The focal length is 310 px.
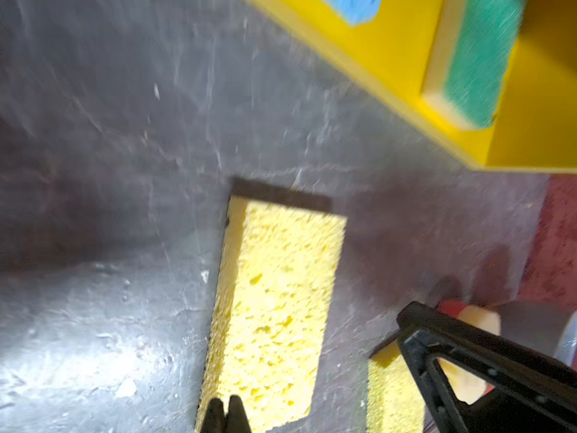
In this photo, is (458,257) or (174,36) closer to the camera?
(174,36)

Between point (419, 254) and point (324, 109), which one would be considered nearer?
point (324, 109)

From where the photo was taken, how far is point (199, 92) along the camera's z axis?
133 millimetres

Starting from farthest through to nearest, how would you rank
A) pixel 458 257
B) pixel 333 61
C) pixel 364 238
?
pixel 458 257
pixel 364 238
pixel 333 61

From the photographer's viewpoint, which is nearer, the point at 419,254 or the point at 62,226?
the point at 62,226

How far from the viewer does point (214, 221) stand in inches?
5.83

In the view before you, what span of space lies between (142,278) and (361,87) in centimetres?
16.9

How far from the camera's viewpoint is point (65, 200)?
0.100m

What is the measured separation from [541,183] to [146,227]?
0.579 metres

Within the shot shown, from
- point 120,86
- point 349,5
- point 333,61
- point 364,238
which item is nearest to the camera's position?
point 120,86

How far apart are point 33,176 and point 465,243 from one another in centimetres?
39.2

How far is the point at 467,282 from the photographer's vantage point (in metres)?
0.401

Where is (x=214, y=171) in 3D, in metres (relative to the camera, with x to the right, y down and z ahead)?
(-0.036, -0.020, 0.144)

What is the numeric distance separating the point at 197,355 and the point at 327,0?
0.173 metres

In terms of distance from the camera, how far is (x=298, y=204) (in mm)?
188

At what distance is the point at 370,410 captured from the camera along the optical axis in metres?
0.283

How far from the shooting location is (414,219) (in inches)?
11.30

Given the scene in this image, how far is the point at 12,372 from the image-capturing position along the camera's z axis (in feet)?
0.301

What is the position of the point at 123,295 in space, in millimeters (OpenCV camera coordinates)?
(-70, 31, 119)

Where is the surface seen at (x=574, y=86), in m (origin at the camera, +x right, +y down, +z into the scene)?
(0.219, -0.095, 0.305)

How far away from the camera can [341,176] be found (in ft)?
0.692

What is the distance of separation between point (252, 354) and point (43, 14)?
0.514 ft

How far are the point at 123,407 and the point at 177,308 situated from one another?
0.048 m
